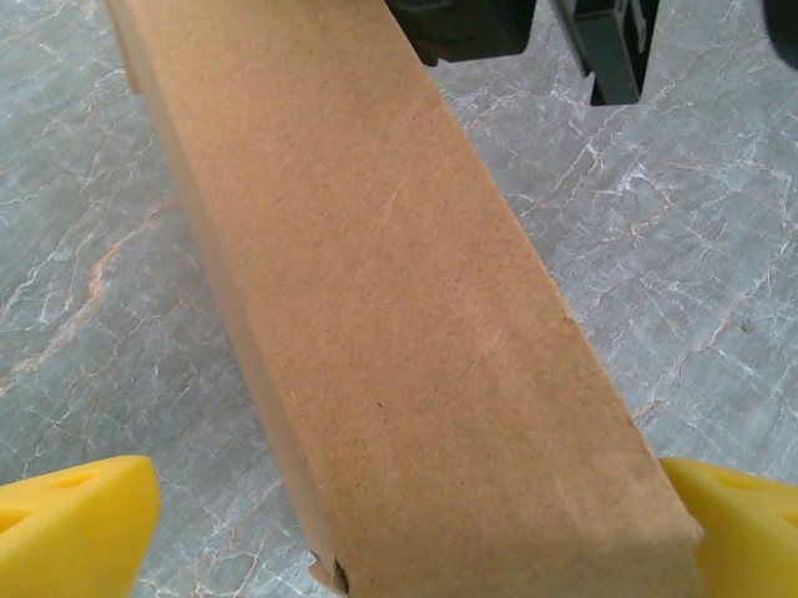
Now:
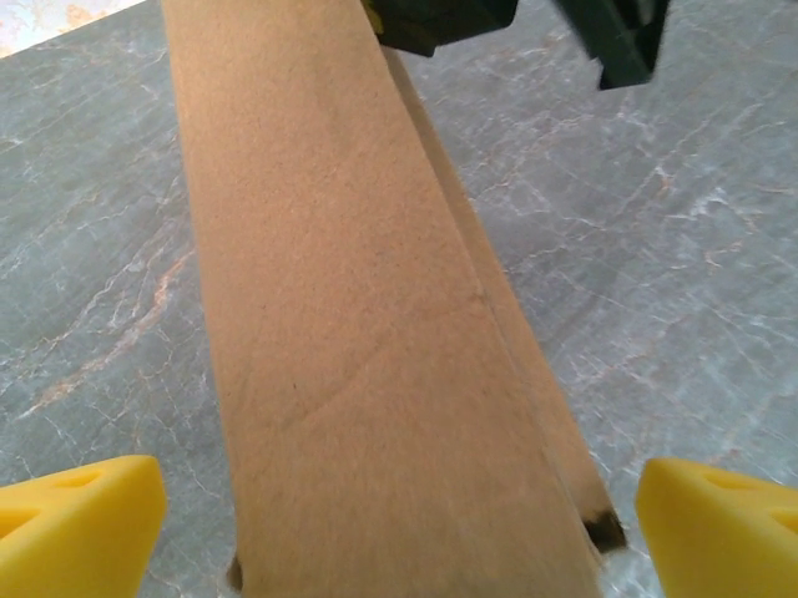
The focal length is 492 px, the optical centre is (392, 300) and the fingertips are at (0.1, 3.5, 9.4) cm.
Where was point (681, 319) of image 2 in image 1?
[612, 288]
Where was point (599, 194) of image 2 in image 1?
[537, 171]
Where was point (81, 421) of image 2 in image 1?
[19, 427]
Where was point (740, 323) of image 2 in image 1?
[659, 289]
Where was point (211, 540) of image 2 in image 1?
[183, 532]
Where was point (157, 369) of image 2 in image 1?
[102, 365]
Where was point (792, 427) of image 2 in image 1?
[701, 378]
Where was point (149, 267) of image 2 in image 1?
[77, 255]
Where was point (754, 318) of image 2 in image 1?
[671, 284]
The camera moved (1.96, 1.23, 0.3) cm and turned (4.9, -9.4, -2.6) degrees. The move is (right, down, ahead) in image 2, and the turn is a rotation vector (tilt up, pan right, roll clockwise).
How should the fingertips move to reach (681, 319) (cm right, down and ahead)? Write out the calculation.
Match in image 1: (612, 288)
Lens distortion: small
With the camera's turn undone = (612, 288) rotated by (-4.9, 9.4, 2.6) degrees = (718, 344)
Parallax in x = 718 - 681 = 37 px
Pixels from centre = 718 - 392 = 326 px
Depth = (focal length * move right - pixels from centre * move ahead) / parallax = (492 * 1.96 - 326 * 0.3) / 37 = (964.32 - 97.8) / 37 = 866.52 / 37 = 23.4 cm
Right of the camera ~ 13.9 cm
Down from the camera ~ 0.9 cm
From the fingertips = (right, down, depth) - fingertips = (13.9, 0.9, 23.4) - (0.1, 3.5, 9.4) = (13.8, -2.6, 14.0) cm
Would closing now pinch that exact spot? no
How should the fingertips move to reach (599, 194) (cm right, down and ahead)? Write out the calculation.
Match in image 1: (537, 171)
Lens distortion: small
With the camera's turn undone = (537, 171) rotated by (-4.9, 9.4, 2.6) degrees = (632, 217)
Parallax in x = 632 - 599 = 33 px
Pixels from centre = 632 - 392 = 240 px
Depth = (focal length * move right - pixels from centre * move ahead) / parallax = (492 * 1.96 - 240 * 0.3) / 33 = (964.32 - 72) / 33 = 892.32 / 33 = 27.0 cm
Right of the camera = (x - centre x) * depth / focal length = (599 - 392) * 27.0 / 492 = 11.4 cm
Down from the camera = (y - centre y) * depth / focal length = (194 - 300) * 27.0 / 492 = -5.8 cm
From the fingertips = (right, down, depth) - fingertips = (11.4, -5.8, 27.0) - (0.1, 3.5, 9.4) = (11.3, -9.3, 17.6) cm
Would closing now pinch that exact spot? no
